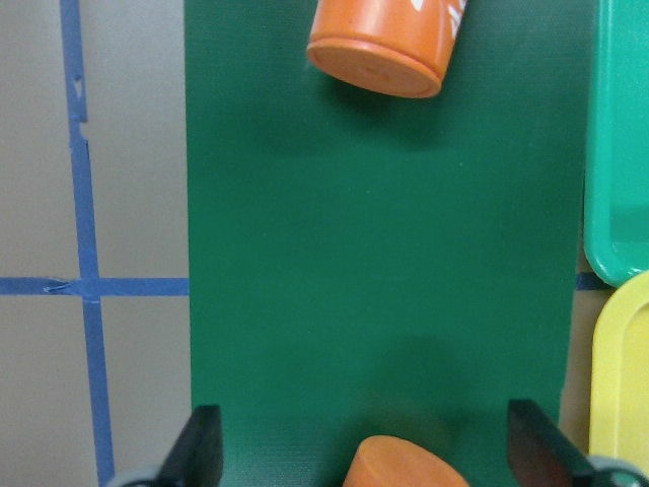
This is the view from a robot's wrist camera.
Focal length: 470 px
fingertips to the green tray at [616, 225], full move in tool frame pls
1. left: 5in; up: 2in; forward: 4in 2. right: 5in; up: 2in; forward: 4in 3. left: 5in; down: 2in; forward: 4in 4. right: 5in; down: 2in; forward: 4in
2.
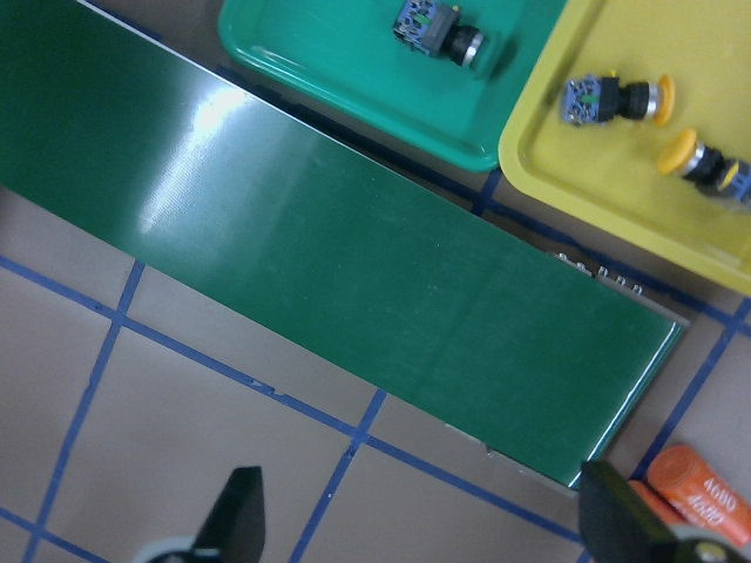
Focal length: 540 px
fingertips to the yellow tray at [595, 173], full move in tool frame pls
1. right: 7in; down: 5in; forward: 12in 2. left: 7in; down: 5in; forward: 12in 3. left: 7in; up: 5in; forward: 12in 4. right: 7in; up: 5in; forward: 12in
4.
